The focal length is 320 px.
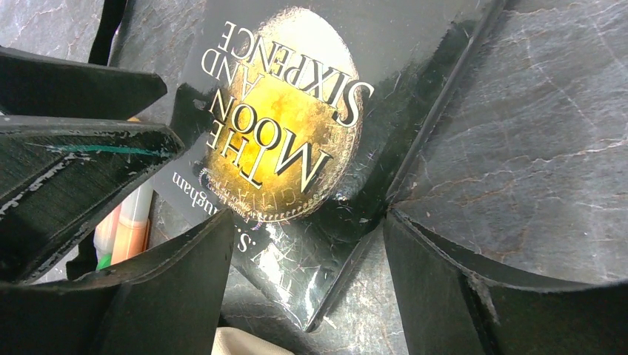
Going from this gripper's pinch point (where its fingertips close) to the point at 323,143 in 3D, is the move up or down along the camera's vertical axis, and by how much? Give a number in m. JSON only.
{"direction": "up", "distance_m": 0.033}

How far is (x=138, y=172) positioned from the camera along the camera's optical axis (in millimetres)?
127

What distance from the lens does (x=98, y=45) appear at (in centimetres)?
25.5

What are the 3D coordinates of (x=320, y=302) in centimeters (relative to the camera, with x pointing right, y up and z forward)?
(0.4, -6.0, 15.5)

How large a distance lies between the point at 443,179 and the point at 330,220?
0.175 feet

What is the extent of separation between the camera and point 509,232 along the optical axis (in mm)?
129

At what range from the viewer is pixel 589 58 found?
11.5 cm

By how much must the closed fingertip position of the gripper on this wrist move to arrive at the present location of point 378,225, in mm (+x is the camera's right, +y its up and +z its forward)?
(34, -6, 7)

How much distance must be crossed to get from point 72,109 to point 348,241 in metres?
0.176

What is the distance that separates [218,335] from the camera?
17.3 centimetres

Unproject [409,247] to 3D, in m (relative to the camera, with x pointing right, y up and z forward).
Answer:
(0.034, -0.024, 0.111)

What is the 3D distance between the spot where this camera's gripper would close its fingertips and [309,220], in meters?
0.006

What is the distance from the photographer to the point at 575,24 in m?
0.117

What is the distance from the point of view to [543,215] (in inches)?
4.85

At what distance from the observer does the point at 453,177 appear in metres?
0.139

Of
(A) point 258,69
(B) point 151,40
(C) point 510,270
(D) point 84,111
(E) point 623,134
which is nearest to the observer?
(C) point 510,270

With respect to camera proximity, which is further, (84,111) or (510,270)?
(84,111)

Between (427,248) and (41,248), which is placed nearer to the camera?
(427,248)

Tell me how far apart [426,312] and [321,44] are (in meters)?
0.119

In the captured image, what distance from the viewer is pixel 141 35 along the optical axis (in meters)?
0.250

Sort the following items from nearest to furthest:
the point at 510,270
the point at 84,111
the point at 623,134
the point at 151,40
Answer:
the point at 510,270 → the point at 623,134 → the point at 84,111 → the point at 151,40

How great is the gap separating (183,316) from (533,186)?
0.133 metres

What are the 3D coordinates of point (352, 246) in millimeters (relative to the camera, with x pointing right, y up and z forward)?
(18, -31, 144)

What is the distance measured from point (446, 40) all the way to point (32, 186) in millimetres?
159

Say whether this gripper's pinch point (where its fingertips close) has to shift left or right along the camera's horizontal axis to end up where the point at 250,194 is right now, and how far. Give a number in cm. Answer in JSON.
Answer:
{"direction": "left", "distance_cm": 3.2}

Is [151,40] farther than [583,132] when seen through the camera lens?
Yes

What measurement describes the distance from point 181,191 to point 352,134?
4.75 inches
